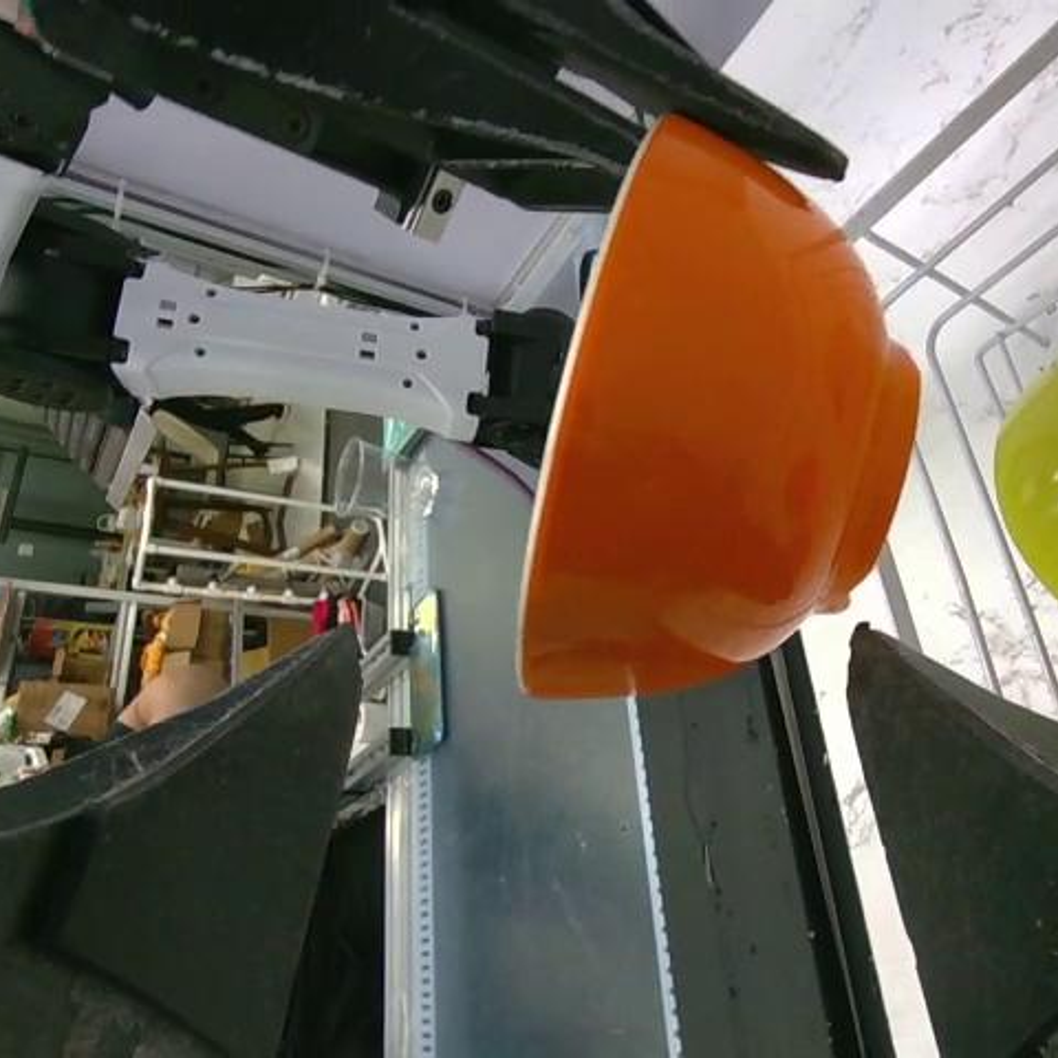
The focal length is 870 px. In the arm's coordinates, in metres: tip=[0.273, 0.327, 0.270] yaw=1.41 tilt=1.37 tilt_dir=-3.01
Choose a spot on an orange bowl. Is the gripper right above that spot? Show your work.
Orange bowl: at (732, 430)
Where the gripper would land: (602, 651)
Error right in the image ≈ 0.037 m
Error up in the image ≈ 0.026 m
Image right, in the arm's axes = (cos(yaw), sin(yaw)) = (cos(1.41), sin(1.41)) = (0.160, 0.987)
Image up, in the arm's axes = (-sin(yaw), cos(yaw)) = (-0.987, 0.160)
Move = error right × image right + error up × image up = 0.037 × (0.160, 0.987) + 0.026 × (-0.987, 0.160) = (-0.020, 0.041) m
Goal = tip + move = (0.273, 0.327) + (-0.020, 0.041) = (0.253, 0.368) m
Distance to move = √((-0.020)² + 0.041²) = 0.046 m
Lined up (within 0.02 m)? 0.046 ≥ 0.02, so no
